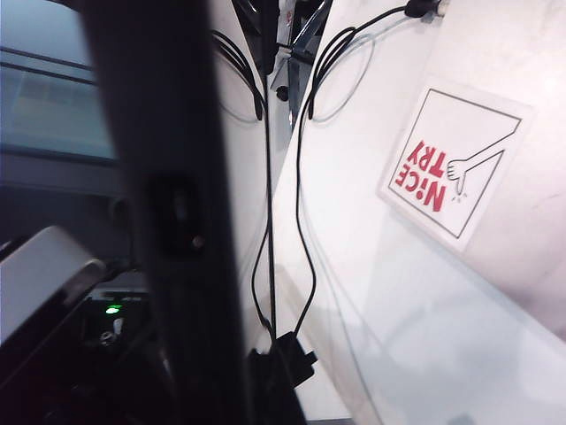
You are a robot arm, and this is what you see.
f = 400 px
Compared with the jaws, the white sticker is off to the right.
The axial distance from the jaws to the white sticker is 182 mm.
